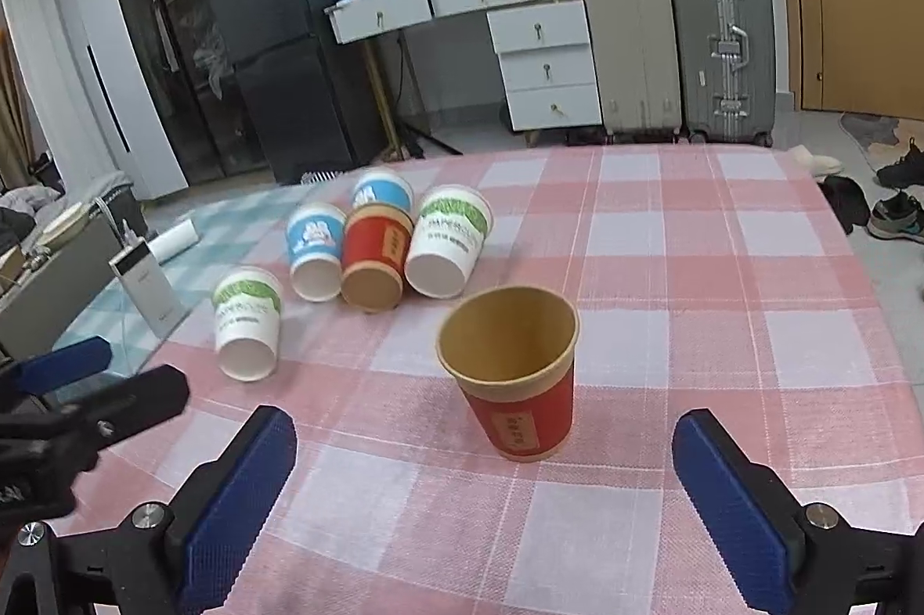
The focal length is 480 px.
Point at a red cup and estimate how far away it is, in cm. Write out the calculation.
Position in the image: (377, 232)
Opposite edges: (342, 252), (404, 261)
Size in pixels = √((404 - 342)² + (261 - 252)²) = 63 px
Physical size ≈ 5.9 cm
Distance from the camera = focal length × physical size / size in pixels = 480 × 5.9 / 63 = 45.0 cm
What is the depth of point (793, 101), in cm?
179.1
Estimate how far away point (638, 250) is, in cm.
42.9
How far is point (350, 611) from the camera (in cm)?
21.7
